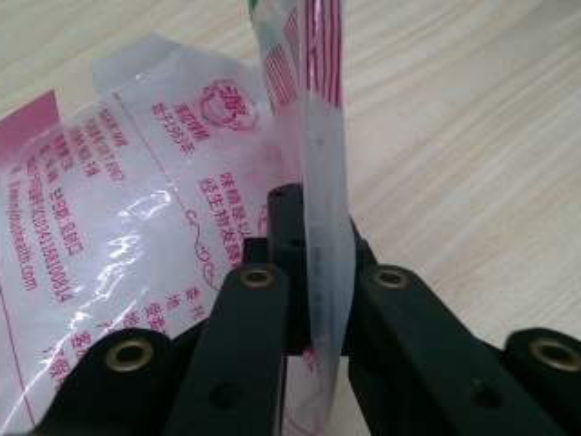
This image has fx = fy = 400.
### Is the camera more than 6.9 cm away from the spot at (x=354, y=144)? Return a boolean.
true

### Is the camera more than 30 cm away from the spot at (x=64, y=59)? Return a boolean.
false

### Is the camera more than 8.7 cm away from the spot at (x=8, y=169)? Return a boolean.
true

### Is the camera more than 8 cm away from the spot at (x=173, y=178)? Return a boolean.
true

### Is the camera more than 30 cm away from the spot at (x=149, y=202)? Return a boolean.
false

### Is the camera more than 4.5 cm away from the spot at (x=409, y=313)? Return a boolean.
true

